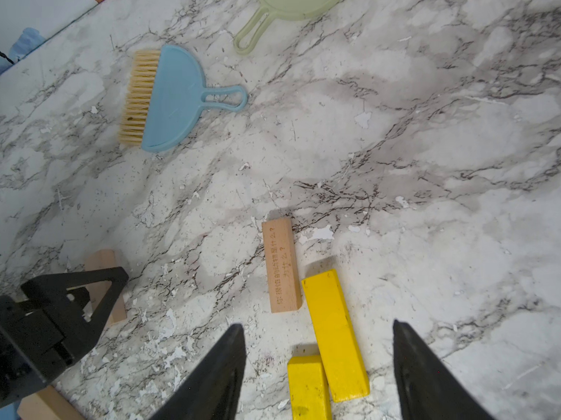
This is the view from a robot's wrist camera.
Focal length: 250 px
**Hey, how wide's the tan block? Don't use digits.**
Three centimetres.

**camera to the tan block distance pls
Don't use digits.**
Twenty-two centimetres.

**distance camera the green brush at x=293, y=1
Don't use digits.**
Twenty-six centimetres.

**From where this photo was taken, how far away is the blue brush at x=168, y=95? Don't use digits.**
Twenty-eight centimetres.

